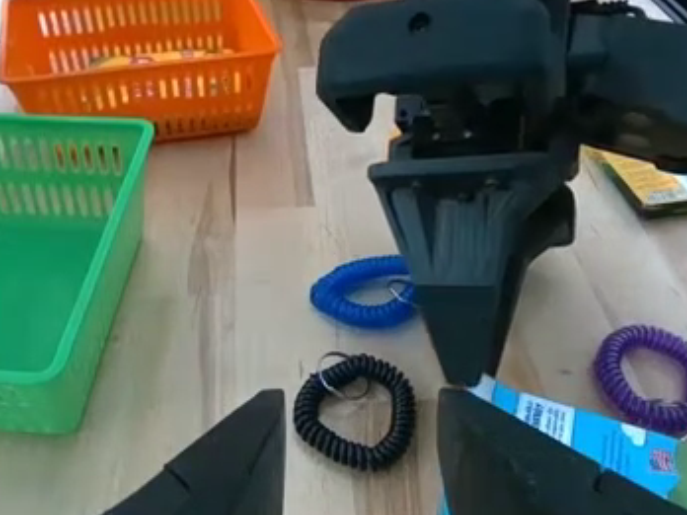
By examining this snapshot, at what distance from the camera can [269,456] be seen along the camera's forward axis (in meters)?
0.08

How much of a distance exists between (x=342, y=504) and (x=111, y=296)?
0.13 metres

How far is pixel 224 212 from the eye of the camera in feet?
1.14

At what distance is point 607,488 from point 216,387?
8.40 inches

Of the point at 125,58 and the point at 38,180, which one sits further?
the point at 125,58

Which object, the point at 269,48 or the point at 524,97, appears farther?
the point at 269,48

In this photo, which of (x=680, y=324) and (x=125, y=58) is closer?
(x=680, y=324)

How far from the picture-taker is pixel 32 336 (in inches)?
10.76

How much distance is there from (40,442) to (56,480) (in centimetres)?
1.9

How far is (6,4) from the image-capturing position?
1.256ft

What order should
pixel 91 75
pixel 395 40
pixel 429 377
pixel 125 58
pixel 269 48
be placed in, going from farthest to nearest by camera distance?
pixel 125 58
pixel 269 48
pixel 91 75
pixel 429 377
pixel 395 40

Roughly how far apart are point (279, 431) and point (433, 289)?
5.37 inches

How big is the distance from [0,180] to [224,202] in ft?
0.37

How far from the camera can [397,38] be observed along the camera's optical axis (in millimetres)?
165

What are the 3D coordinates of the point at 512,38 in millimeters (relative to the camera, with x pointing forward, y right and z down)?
(154, 39, -50)

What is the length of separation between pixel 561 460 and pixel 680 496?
0.17 meters

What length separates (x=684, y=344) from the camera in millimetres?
291

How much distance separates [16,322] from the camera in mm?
278

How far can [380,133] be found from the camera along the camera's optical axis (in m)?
0.41

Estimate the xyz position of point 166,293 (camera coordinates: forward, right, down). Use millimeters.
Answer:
(302, -85, 17)

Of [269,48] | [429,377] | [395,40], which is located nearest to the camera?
[395,40]

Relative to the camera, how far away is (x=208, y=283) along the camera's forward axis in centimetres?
30.8

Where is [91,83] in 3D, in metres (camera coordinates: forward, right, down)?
(0.337, -0.134, -0.092)
